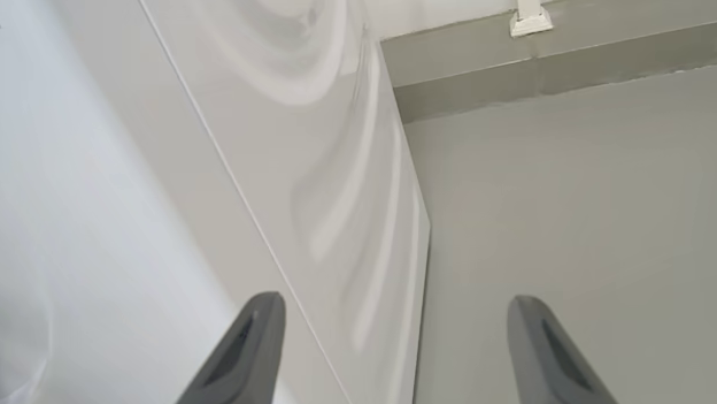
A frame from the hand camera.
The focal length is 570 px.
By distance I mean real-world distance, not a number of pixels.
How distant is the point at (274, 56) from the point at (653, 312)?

0.38 m

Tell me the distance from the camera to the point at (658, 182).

0.57 m

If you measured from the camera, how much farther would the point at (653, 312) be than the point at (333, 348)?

0.14 m

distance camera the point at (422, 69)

0.77 m

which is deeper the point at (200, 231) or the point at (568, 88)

the point at (568, 88)

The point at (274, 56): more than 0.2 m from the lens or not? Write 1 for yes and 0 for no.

1

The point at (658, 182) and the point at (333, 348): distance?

0.42 m

